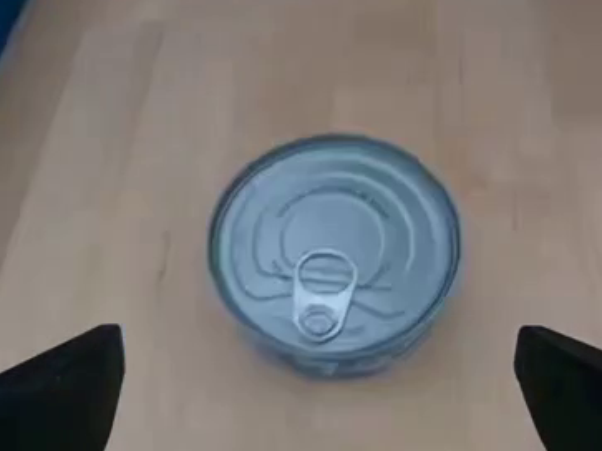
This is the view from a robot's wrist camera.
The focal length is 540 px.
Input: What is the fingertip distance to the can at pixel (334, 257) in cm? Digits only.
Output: 7
